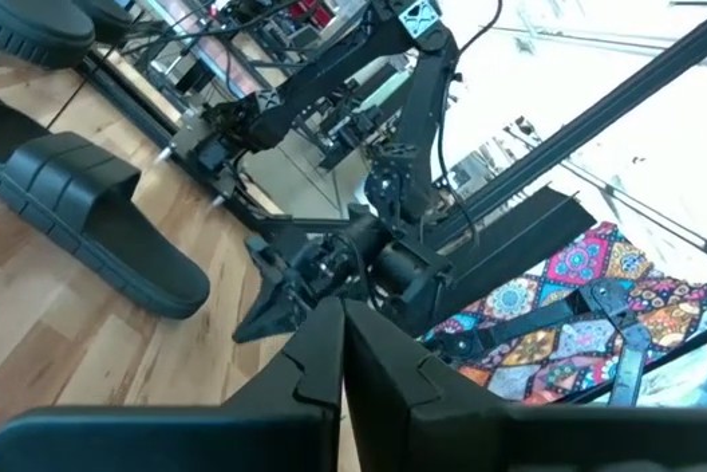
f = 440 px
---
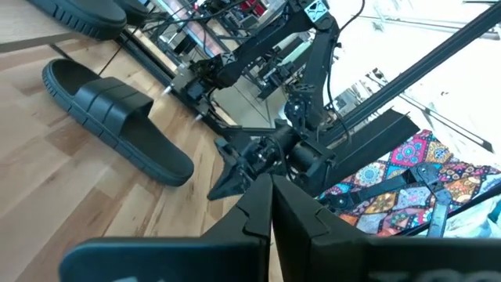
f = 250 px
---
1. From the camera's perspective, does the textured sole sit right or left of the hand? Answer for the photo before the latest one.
left
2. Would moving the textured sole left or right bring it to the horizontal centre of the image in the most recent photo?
right
